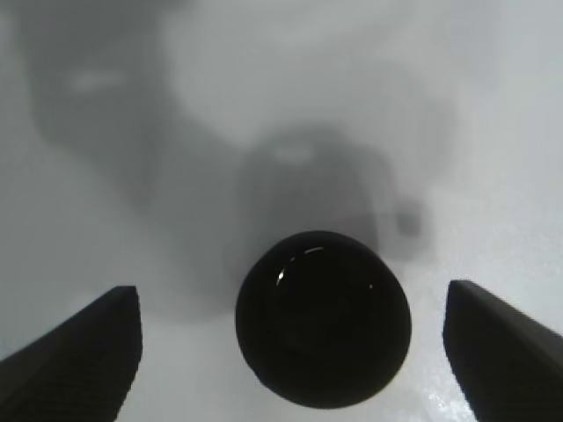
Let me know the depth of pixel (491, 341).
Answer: 9.6 cm
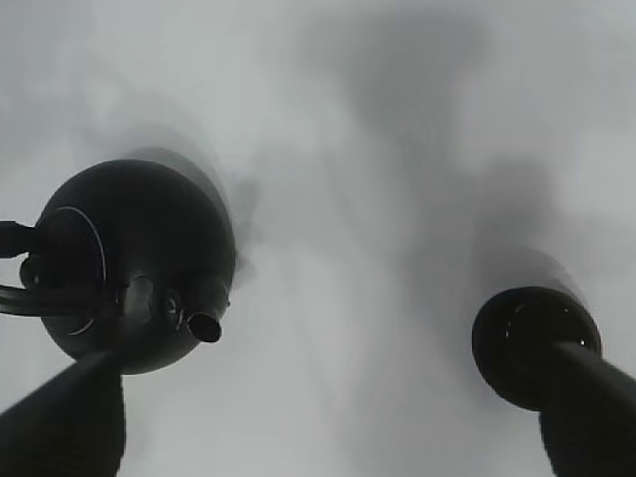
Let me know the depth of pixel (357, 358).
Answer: 32.7 cm
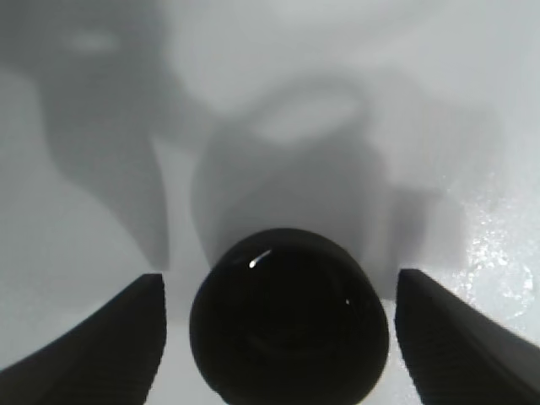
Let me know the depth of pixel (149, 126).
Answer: 15.6 cm
